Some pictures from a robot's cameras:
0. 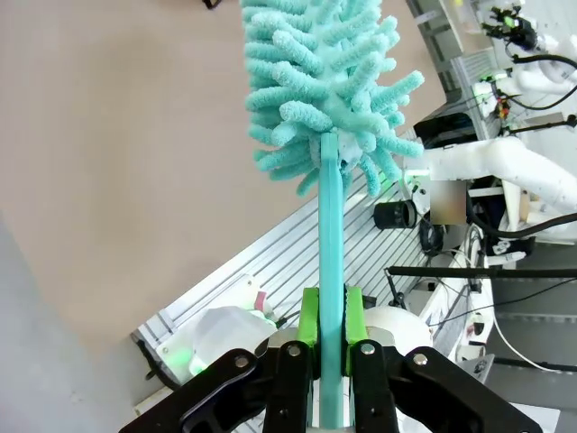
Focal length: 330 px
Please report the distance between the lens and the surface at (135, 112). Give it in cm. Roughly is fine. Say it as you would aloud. thirty-nine centimetres
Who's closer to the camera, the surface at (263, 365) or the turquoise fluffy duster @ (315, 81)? the surface at (263, 365)
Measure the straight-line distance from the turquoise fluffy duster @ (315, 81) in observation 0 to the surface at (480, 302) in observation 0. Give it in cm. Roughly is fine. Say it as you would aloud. one hundred thirty-three centimetres
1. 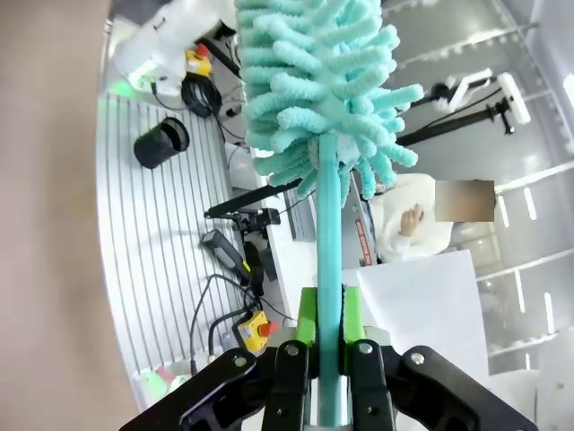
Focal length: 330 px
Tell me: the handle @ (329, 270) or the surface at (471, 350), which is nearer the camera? the handle @ (329, 270)
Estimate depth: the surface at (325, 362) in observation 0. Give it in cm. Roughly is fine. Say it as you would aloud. twelve centimetres
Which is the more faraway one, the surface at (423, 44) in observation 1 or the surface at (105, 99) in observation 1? the surface at (423, 44) in observation 1
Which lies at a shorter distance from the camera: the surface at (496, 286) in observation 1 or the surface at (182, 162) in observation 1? the surface at (182, 162) in observation 1
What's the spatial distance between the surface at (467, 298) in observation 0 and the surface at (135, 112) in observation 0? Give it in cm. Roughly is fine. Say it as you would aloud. one hundred twenty centimetres
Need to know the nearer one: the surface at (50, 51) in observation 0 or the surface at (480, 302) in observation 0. the surface at (50, 51) in observation 0
